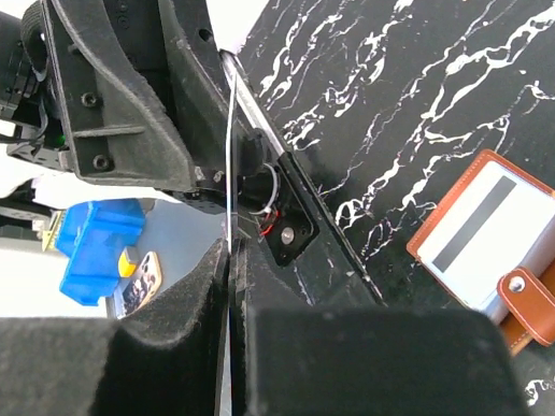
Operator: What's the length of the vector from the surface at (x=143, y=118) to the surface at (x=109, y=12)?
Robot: I'd say 5.9 cm.
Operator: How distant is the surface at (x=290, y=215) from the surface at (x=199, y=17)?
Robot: It comes to 31.9 cm.
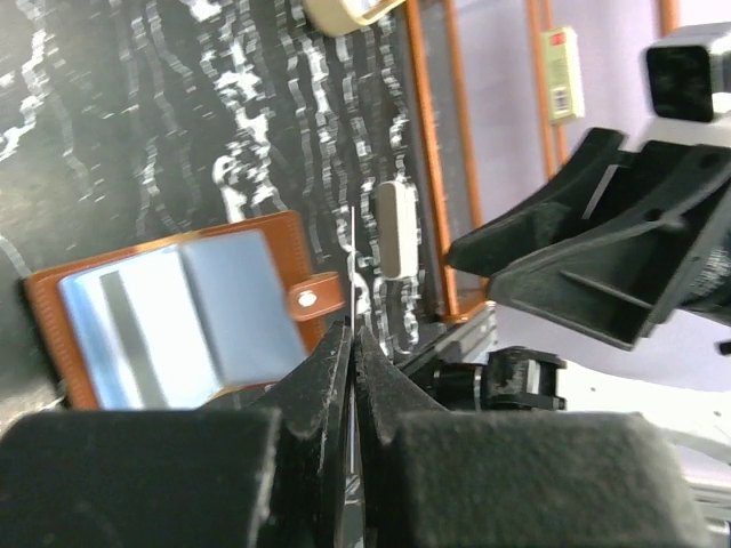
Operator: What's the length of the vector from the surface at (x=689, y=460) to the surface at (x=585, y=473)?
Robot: I'd say 84.7 cm.
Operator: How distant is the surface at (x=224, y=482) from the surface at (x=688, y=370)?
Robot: It comes to 84.0 cm.
